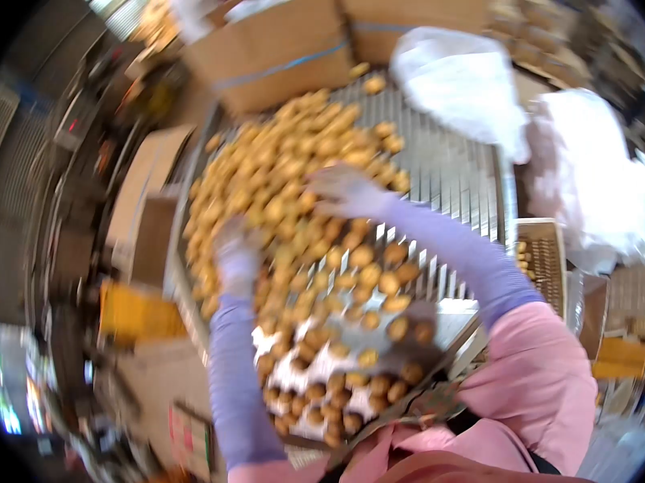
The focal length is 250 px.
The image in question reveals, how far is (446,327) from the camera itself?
53.3 cm

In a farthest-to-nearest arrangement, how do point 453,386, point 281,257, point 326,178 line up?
point 281,257 > point 326,178 > point 453,386

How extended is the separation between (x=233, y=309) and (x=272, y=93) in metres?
0.68

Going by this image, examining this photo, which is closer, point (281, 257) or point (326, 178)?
point (326, 178)

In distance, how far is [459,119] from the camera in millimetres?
584

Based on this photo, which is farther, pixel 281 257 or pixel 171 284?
pixel 171 284

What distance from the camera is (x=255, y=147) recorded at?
0.62 meters

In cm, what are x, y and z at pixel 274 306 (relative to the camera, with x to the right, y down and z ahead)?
(-12.0, 16.2, 59.6)

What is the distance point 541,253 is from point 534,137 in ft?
2.00

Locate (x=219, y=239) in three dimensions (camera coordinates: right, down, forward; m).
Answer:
(-0.218, -0.004, 0.494)

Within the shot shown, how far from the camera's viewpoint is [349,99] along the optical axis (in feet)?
2.34

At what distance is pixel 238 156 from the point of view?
637mm

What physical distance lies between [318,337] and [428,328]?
275 mm

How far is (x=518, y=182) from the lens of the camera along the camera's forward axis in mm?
968

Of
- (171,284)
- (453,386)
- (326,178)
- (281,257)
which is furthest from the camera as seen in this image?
(171,284)

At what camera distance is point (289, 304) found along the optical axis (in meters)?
0.63

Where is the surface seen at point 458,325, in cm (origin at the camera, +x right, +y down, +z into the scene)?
(33.7, 21.1, 52.4)

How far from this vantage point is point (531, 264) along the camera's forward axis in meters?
0.82

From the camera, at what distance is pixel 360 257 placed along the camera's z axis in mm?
590

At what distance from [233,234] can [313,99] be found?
507mm

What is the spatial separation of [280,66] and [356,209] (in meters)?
0.49

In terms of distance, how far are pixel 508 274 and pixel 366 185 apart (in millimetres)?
286
